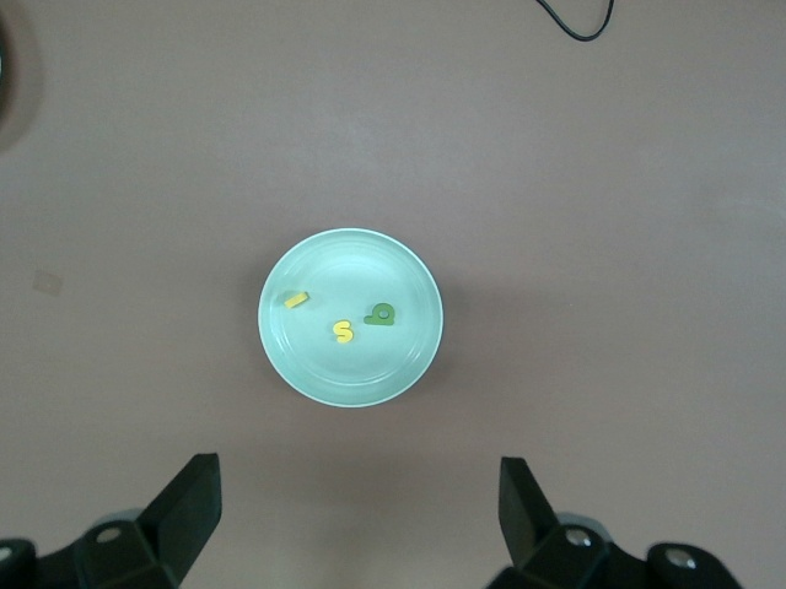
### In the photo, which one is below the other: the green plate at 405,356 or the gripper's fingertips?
The gripper's fingertips appear below the green plate at 405,356 in the photo.

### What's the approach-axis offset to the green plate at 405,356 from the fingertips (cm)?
37.4 centimetres ahead.

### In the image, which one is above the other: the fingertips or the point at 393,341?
In the image, the point at 393,341 is above the fingertips.

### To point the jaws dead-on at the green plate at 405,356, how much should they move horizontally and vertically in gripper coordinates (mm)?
Move the gripper 25 millimetres to the right and 52 millimetres down.

